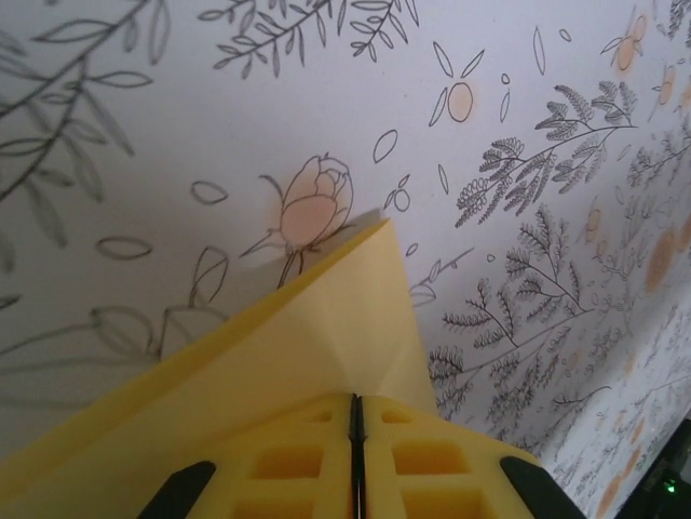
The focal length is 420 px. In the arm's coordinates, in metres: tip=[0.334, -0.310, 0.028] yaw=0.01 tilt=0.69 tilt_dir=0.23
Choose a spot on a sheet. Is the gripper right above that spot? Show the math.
Sheet: pixel (313, 324)
Going straight down, the gripper lands at: (330, 393)
Offset right in the image ≈ -0.006 m
Offset up in the image ≈ 0.022 m
Image right, in the arm's axes = (cos(yaw), sin(yaw)) = (cos(0.01), sin(0.01)) = (1.000, 0.010)
Image up, in the arm's axes = (-sin(yaw), cos(yaw)) = (-0.010, 1.000)
Move = offset right · image right + offset up · image up = -0.006 · (1.000, 0.010) + 0.022 · (-0.010, 1.000) = (-0.006, 0.022) m
Goal = tip + move = (0.334, -0.310) + (-0.006, 0.022) = (0.328, -0.288) m
Length of the move = √((-0.006)² + 0.022²) = 0.023 m
Lined up (within 0.02 m)? 0.023 ≥ 0.02, so no
